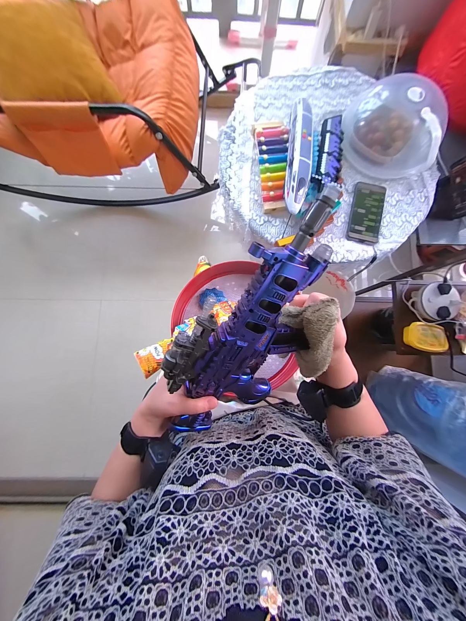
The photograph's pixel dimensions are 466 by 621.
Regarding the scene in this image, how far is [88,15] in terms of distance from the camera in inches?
26.07

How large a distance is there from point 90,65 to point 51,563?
1.110 m

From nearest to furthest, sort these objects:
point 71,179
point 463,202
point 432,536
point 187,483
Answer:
point 432,536
point 187,483
point 463,202
point 71,179

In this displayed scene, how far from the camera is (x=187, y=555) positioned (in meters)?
0.178

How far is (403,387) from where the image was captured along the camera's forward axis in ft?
2.444

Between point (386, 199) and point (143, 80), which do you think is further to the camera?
point (143, 80)

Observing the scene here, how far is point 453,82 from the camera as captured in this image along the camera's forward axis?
0.535m

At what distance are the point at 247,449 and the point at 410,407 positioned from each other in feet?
2.317

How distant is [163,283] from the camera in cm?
108.8

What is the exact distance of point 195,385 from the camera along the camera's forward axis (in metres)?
0.267

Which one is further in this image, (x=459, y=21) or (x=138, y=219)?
(x=138, y=219)

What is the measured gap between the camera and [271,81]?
1.775ft

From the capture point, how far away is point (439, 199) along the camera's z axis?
571 millimetres

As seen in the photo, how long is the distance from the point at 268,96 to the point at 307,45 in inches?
35.10

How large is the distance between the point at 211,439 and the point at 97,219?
41.21 inches

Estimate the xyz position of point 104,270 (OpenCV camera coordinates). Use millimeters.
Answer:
(-593, -184, 991)

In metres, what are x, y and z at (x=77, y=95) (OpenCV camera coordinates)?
(-0.464, -0.644, 0.645)

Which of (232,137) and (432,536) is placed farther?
(232,137)

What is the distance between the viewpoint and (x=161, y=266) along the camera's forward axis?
105.2 cm

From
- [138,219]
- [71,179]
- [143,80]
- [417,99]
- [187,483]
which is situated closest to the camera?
[187,483]

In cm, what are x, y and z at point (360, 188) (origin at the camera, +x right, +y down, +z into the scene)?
(30.6, -29.5, 51.9)

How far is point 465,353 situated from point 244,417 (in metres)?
0.676

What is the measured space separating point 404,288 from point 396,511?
648 millimetres
